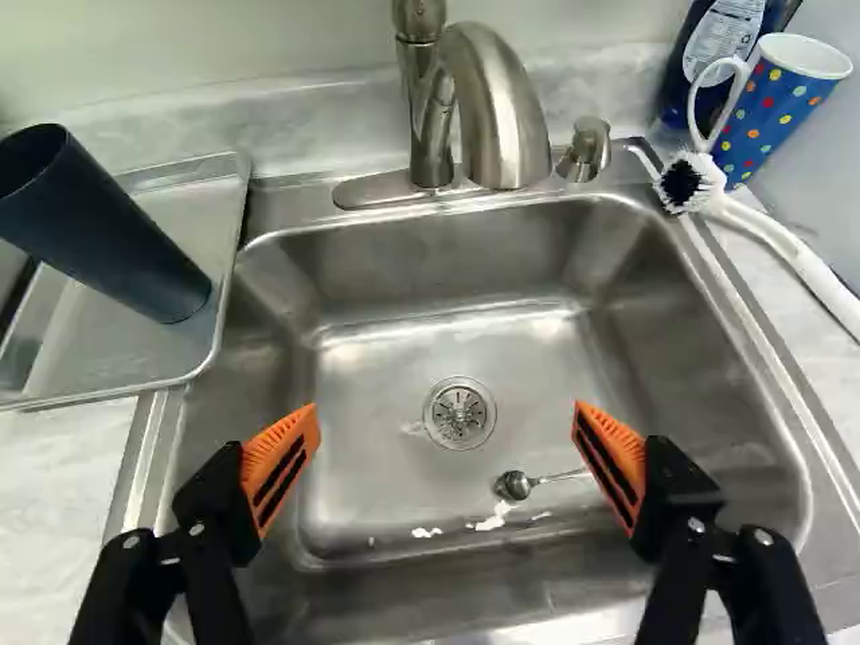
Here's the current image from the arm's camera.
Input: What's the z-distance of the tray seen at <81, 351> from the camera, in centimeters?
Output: Along the camera's viewing axis, the tray seen at <81, 351> is 31.9 cm out.
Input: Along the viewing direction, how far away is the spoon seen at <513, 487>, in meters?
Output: Relative to the camera, the spoon seen at <513, 487> sits at a depth of 0.445 m.
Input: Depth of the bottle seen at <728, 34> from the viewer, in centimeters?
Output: The bottle seen at <728, 34> has a depth from the camera of 33.2 cm.
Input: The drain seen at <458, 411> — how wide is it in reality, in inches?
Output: To fit around the drain seen at <458, 411>, the fingers should spread 4.4 in.
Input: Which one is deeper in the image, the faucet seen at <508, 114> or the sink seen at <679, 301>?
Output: Between the faucet seen at <508, 114> and the sink seen at <679, 301>, the one that lies farther from the camera is the sink.
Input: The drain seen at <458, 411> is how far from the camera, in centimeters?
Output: The camera is separated from the drain seen at <458, 411> by 49.8 cm.
